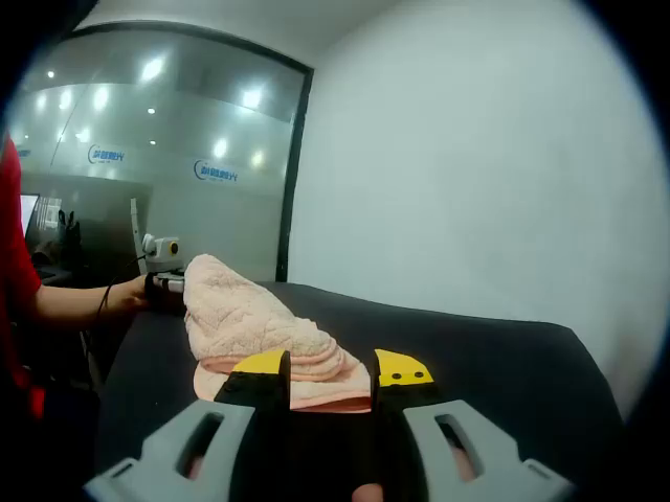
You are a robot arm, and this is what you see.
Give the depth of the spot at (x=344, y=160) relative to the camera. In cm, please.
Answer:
95.1
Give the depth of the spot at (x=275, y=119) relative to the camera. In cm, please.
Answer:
117.8
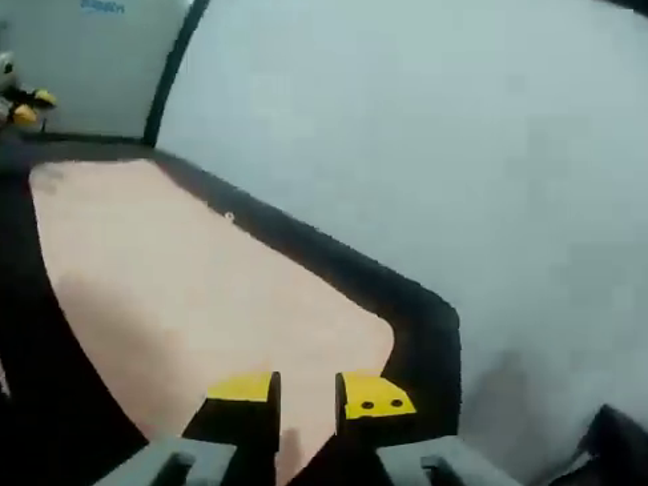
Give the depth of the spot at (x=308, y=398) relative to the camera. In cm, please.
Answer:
22.5
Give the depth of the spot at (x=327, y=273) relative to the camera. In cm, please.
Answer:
50.2
